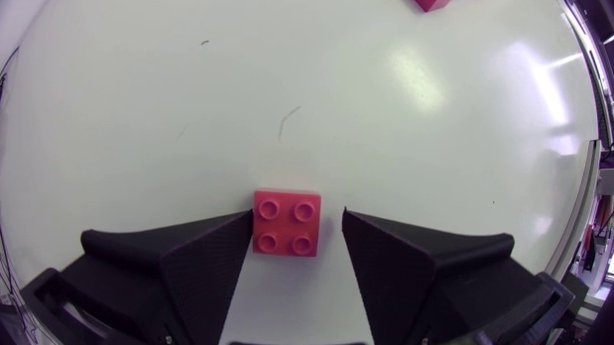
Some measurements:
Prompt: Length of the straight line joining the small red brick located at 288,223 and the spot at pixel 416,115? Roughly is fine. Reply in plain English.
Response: The Euclidean distance from the small red brick located at 288,223 to the spot at pixel 416,115 measures 10 centimetres.

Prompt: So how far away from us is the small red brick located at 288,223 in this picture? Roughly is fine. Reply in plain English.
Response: The image puts the small red brick located at 288,223 at a depth of 11 centimetres.

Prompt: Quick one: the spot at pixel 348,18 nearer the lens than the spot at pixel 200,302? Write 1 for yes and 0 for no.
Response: 0

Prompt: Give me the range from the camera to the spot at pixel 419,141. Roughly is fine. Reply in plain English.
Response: The image puts the spot at pixel 419,141 at a depth of 13 centimetres.

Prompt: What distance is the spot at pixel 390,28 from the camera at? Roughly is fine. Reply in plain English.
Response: Seen from the camera, the spot at pixel 390,28 lies at a depth of 12 centimetres.

